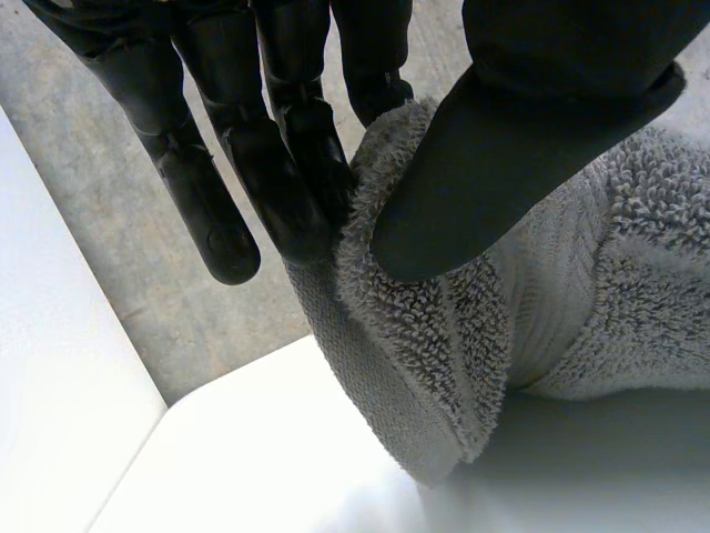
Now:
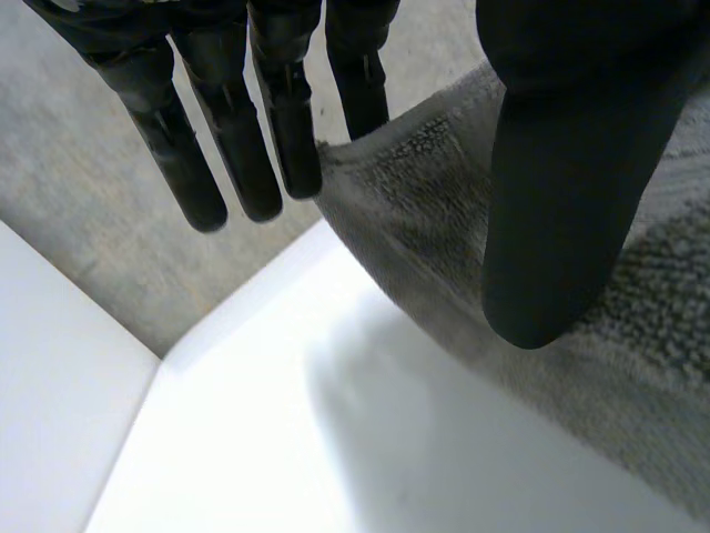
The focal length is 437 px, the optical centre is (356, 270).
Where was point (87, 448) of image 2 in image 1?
[98, 470]
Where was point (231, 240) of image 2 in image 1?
[258, 320]
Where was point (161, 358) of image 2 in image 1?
[168, 406]
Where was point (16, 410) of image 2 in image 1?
[59, 422]
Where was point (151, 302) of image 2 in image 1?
[175, 354]
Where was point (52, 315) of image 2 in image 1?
[99, 348]
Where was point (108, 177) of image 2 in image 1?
[177, 245]
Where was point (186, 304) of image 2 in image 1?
[204, 364]
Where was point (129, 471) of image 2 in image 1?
[128, 499]
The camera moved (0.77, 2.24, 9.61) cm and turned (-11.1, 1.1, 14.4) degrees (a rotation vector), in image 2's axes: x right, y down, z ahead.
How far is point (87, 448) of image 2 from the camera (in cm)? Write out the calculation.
Match in image 1: (98, 470)
Lens distortion: small
Corrected for the turn = (98, 470) rotated by (11.1, -1.1, -14.4) degrees = (151, 430)
Shift in x = 151 - 87 = 64 px
Pixels from centre = 151 - 356 = -205 px
Depth = (focal length · move right - pixels from centre · move ahead) / shift = (437 · 0.77 - (-205) · 9.61) / 64 = (336.49 - (-1970.05)) / 64 = 2306.54 / 64 = 36.0 cm
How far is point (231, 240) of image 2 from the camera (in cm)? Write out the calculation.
Match in image 1: (258, 320)
Lens distortion: small
Corrected for the turn = (258, 320) rotated by (11.1, -1.1, -14.4) degrees = (255, 260)
Shift in x = 255 - 231 = 24 px
Pixels from centre = 255 - 356 = -101 px
Depth = (focal length · move right - pixels from centre · move ahead) / shift = (437 · 0.77 - (-101) · 9.61) / 24 = (336.49 - (-970.61)) / 24 = 1307.1 / 24 = 54.5 cm
